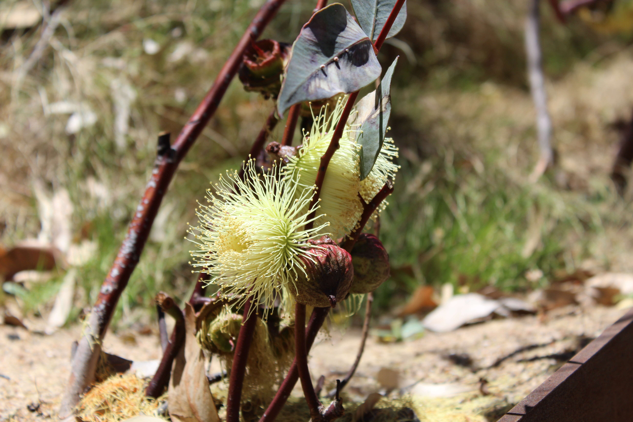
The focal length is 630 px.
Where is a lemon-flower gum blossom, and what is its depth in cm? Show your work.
Position in the image: (255, 235)
Edge pixels: (241, 301), (274, 166)
Span in pixels = √((274 − 241)² + (301 − 166)²) = 139 px
Physical span ≈ 6.4 cm
Distance = focal length × physical span ÷ span in pixels = 630 × 6.4 ÷ 139 = 29.0 cm
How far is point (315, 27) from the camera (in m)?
0.257
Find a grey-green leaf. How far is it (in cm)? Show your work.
Position in the image: (373, 121)
Edge pixels: (360, 178), (397, 57)
Span in pixels = √((397 − 360)² + (178 − 57)²) = 127 px
Physical span ≈ 5.6 cm
Distance = focal length × physical span ÷ span in pixels = 630 × 5.6 ÷ 127 = 27.8 cm
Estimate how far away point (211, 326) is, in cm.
33.2
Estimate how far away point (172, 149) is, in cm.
37.9
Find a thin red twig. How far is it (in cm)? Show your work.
Position in the image: (170, 348)
Edge pixels: (159, 395), (173, 299)
Span in pixels = √((173 − 159)² + (395 − 299)²) = 97 px
Physical span ≈ 5.5 cm
Distance = focal length × physical span ÷ span in pixels = 630 × 5.5 ÷ 97 = 35.7 cm
